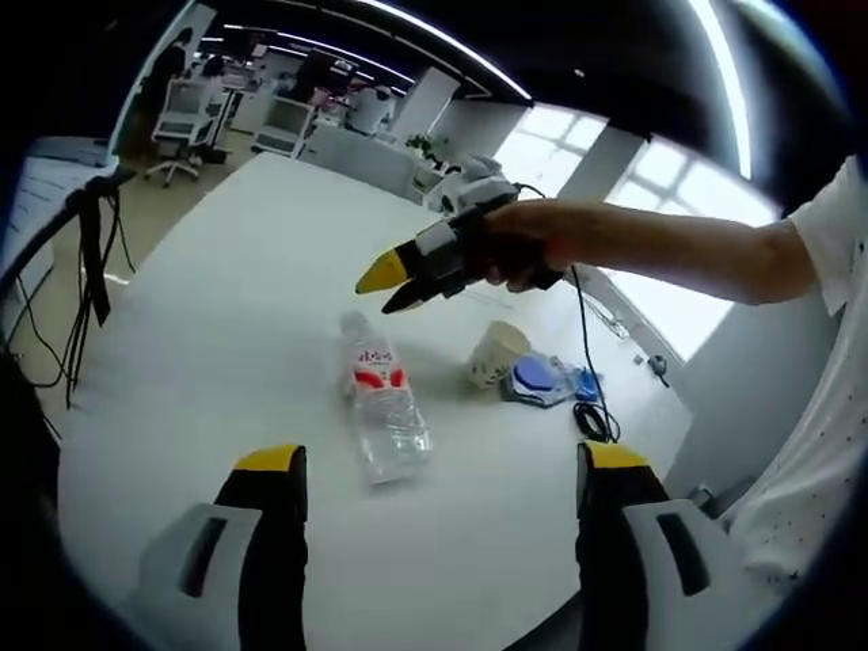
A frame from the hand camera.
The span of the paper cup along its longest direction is 94 mm.
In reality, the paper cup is 53 mm wide.
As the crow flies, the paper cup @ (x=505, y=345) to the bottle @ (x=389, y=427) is 188 mm.
